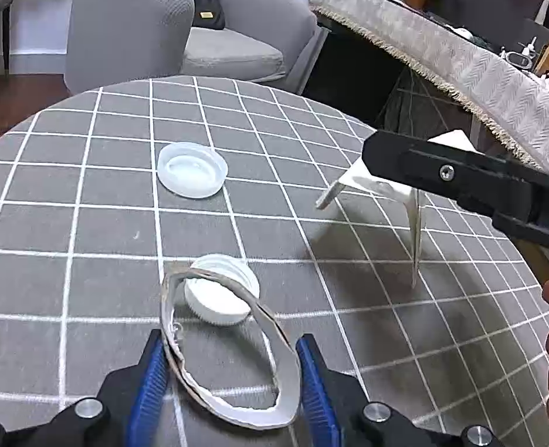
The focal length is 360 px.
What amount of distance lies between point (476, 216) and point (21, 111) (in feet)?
4.41

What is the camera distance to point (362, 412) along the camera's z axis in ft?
0.24

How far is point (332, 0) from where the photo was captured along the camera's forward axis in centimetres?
133.7

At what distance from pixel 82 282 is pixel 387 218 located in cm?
20.7

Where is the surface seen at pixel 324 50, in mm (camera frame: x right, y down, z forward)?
(227, -728, 1395)

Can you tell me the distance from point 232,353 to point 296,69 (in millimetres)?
1504

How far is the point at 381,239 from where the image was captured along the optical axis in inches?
9.23

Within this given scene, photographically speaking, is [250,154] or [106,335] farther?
[250,154]

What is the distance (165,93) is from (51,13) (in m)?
1.38

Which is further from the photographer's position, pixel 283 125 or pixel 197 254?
pixel 283 125

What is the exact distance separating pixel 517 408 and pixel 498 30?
1422 mm

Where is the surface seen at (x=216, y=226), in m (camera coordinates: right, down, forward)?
(-0.030, 0.001, 0.184)

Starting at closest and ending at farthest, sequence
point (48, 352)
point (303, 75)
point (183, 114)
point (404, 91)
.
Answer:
point (48, 352) < point (183, 114) < point (303, 75) < point (404, 91)

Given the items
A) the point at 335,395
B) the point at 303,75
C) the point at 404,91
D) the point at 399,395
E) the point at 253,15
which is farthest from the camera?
the point at 404,91

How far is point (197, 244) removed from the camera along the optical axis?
17.0 centimetres

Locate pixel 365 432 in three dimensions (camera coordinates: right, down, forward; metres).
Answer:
(0.022, 0.046, 0.069)

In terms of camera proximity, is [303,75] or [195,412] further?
[303,75]

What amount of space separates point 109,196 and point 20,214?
4.8 centimetres

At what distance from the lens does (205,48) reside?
35.98 inches

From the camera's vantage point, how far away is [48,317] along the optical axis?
0.11 meters

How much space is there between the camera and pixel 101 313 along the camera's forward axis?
0.12m

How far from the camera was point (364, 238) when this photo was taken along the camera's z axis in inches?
8.92

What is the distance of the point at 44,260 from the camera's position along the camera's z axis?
129 mm
